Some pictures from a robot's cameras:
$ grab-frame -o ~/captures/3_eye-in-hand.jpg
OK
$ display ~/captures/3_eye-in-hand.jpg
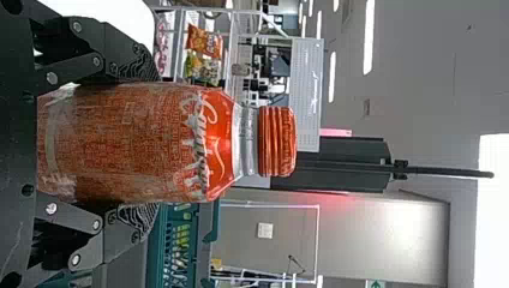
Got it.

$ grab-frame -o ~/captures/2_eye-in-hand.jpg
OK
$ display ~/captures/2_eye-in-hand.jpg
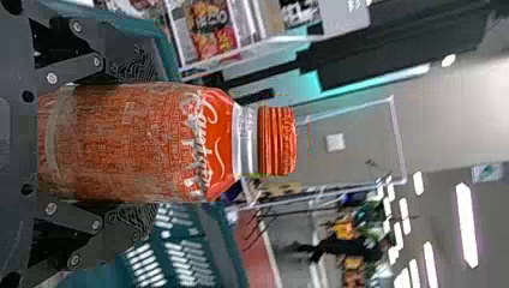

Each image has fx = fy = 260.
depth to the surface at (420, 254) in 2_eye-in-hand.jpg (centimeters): 461
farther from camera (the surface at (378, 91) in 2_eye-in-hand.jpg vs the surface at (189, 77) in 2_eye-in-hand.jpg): surface at (378, 91) in 2_eye-in-hand.jpg
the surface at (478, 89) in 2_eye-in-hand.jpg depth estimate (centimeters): 170
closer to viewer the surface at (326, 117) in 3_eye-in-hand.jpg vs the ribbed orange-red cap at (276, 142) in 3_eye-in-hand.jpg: ribbed orange-red cap at (276, 142) in 3_eye-in-hand.jpg
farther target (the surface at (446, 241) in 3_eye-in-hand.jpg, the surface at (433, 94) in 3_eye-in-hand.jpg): surface at (433, 94) in 3_eye-in-hand.jpg
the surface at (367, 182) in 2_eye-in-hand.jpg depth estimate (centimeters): 207
